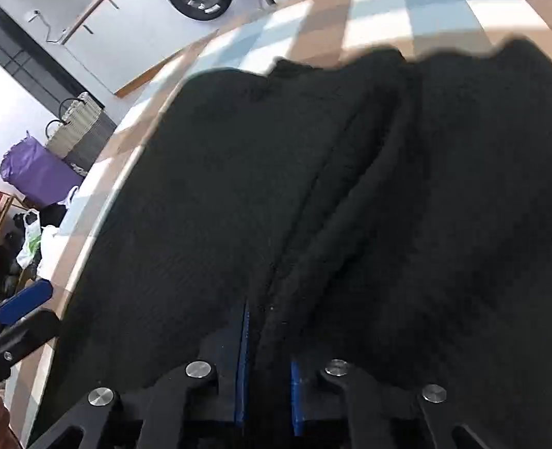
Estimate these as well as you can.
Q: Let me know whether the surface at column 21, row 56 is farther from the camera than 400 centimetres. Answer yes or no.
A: no
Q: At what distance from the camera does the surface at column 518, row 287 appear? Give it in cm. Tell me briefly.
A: That's 10.4 centimetres.
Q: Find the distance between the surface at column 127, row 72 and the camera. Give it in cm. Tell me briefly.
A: 252.2 centimetres from the camera.
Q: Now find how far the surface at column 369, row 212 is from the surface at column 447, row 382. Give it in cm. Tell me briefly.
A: They're about 8.3 centimetres apart.
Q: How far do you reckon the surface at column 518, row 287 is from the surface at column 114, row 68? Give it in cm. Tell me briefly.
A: roughly 330.4 centimetres
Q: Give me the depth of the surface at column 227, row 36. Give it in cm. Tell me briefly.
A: About 44.7 centimetres from the camera.
